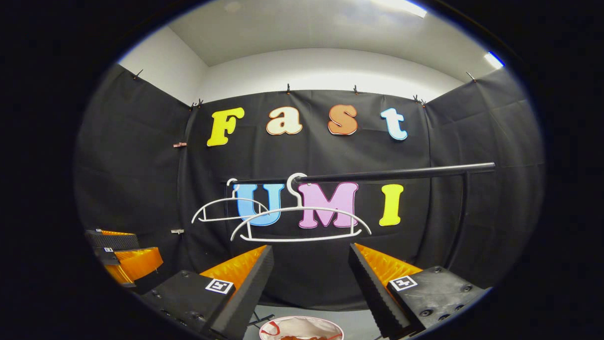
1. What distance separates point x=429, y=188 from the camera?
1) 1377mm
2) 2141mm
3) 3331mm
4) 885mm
4
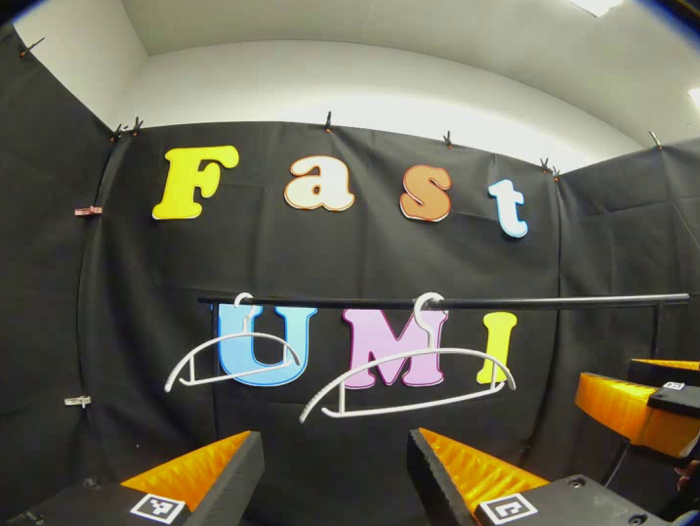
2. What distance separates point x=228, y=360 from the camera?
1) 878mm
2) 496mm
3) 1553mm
1
